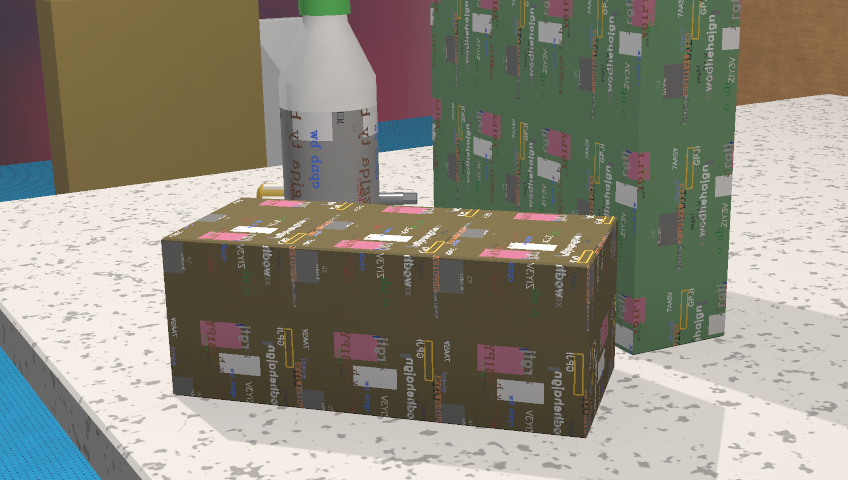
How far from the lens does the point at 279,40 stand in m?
3.873

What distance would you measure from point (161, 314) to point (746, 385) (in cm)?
30.7

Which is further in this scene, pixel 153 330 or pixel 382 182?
pixel 382 182

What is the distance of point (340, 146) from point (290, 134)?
31 millimetres

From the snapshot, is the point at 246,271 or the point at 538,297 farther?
the point at 246,271

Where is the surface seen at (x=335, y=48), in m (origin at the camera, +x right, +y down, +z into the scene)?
(-0.051, -0.109, 0.674)

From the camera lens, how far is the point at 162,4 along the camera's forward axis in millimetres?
3353

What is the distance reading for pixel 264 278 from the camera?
498 millimetres

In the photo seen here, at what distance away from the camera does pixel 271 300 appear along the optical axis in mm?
500

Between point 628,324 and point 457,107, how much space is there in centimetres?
19.0

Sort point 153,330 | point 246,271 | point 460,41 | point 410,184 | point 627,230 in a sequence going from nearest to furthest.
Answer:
point 246,271
point 627,230
point 153,330
point 460,41
point 410,184

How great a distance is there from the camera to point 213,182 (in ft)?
3.147

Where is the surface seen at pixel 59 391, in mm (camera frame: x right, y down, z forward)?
(-172, 71, 556)

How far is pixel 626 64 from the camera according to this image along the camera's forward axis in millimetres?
536

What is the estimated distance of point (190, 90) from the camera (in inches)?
135.88

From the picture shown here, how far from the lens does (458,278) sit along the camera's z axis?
1.550ft
